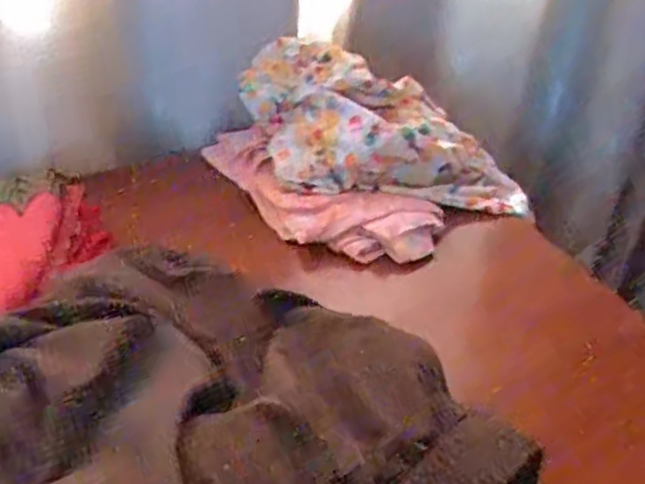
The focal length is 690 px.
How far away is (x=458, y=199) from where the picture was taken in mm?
690

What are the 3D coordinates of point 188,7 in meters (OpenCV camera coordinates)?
(-0.143, -0.251, 0.739)

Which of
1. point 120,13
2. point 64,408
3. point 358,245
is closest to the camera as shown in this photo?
point 64,408

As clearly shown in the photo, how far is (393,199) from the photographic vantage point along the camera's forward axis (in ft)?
2.196

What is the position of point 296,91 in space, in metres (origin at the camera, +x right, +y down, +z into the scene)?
(-0.026, -0.149, 0.685)

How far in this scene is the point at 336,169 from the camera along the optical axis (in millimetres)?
679

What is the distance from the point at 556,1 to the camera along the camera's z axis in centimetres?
87.0

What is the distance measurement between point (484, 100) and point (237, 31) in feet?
1.377

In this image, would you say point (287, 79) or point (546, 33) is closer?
point (287, 79)

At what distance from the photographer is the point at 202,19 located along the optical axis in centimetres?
74.6

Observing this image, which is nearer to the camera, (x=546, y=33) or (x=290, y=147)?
(x=290, y=147)

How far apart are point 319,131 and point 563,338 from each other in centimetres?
33.5

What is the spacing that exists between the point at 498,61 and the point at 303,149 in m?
0.421

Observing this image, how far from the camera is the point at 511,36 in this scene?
0.930 m

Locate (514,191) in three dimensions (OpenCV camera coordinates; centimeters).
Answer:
(21.1, -5.5, 76.0)

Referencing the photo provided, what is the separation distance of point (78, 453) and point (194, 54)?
501 millimetres

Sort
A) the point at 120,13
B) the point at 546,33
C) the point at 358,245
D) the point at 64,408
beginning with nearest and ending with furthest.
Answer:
the point at 64,408 < the point at 358,245 < the point at 120,13 < the point at 546,33

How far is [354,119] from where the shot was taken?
0.660 metres

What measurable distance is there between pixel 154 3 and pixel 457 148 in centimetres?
35.5

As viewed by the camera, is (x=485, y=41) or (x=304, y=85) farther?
(x=485, y=41)

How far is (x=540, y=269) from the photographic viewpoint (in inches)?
28.94

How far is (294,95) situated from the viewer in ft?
2.254
